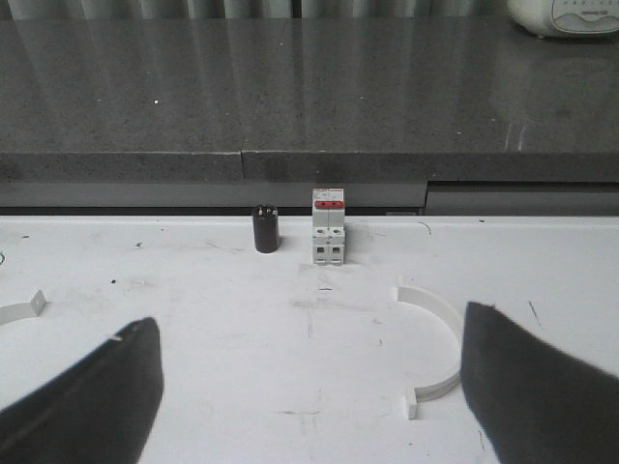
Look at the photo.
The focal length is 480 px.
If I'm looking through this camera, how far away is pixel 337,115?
63 centimetres
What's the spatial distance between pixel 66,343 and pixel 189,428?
16 centimetres
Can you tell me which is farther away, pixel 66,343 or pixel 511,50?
pixel 511,50
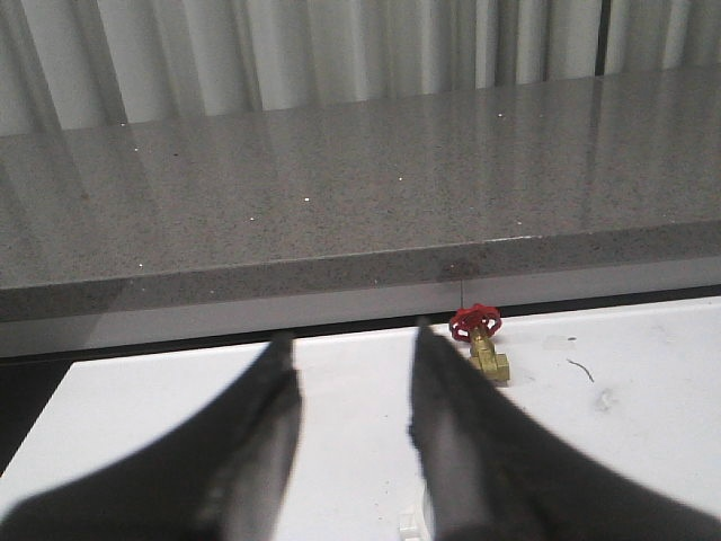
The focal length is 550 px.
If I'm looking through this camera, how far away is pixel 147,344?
60 centimetres
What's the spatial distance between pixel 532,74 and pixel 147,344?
88 centimetres
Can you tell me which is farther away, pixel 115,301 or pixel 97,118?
pixel 97,118
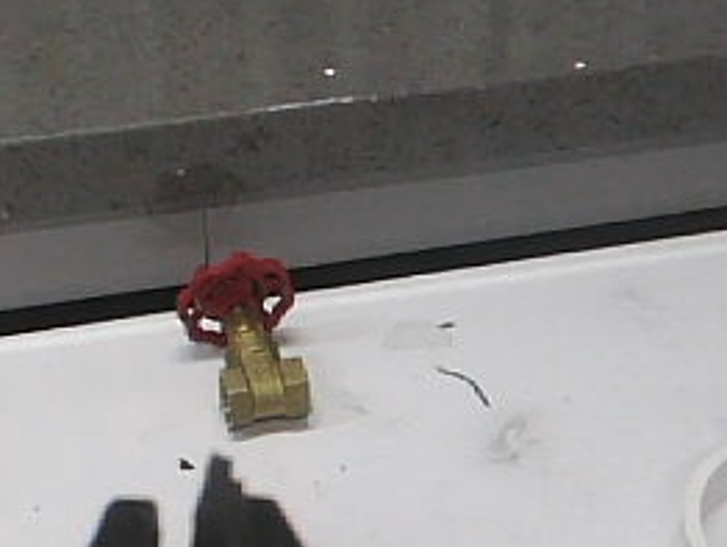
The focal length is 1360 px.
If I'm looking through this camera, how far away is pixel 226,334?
58 centimetres
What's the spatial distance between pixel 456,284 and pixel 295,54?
13 centimetres
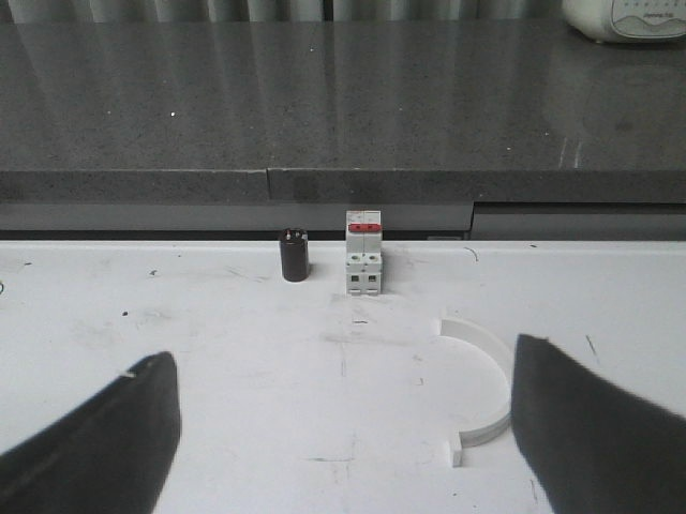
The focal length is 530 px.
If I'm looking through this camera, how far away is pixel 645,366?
46 centimetres
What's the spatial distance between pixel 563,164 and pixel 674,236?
17 centimetres
